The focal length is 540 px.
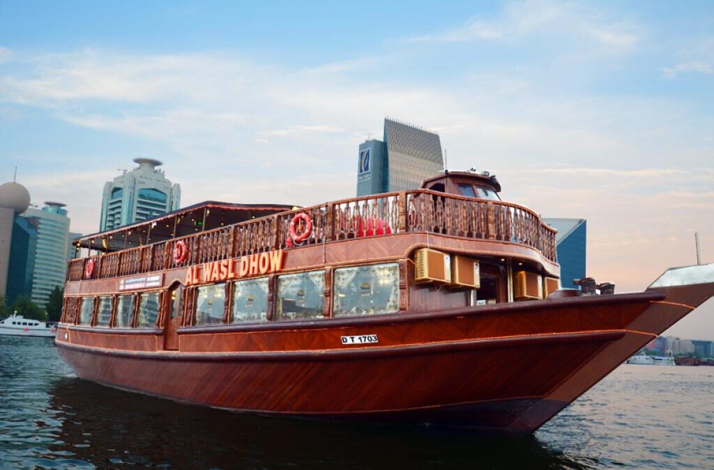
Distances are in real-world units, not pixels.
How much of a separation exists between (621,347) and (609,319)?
664 millimetres

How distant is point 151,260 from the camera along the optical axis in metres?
14.7

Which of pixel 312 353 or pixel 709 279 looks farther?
pixel 312 353

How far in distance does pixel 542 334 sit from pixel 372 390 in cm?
284

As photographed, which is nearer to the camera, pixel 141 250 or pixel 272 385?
pixel 272 385

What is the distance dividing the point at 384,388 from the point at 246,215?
7.48 metres

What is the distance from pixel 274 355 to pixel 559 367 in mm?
4846

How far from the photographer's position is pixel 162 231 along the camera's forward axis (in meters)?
18.1

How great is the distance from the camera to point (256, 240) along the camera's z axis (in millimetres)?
11523

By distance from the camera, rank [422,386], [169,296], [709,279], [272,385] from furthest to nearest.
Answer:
1. [169,296]
2. [272,385]
3. [422,386]
4. [709,279]

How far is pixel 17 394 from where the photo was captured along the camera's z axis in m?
14.2

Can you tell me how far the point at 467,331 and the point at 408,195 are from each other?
8.40ft

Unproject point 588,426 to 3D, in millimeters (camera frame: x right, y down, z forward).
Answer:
(5447, 4519, 12750)

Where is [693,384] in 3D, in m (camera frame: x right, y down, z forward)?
(21.71, 9.63, 34.91)

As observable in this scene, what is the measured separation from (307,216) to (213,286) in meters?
3.38

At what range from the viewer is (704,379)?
139 feet

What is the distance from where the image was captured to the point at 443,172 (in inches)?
428

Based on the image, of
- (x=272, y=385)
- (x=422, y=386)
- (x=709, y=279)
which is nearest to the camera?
(x=709, y=279)

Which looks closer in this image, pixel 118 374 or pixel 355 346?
pixel 355 346

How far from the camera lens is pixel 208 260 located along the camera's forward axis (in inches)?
500

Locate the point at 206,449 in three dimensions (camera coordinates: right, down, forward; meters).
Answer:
(-2.32, 3.29, 8.30)

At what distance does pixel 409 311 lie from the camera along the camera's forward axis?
864 cm

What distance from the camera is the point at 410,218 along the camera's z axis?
30.0 feet
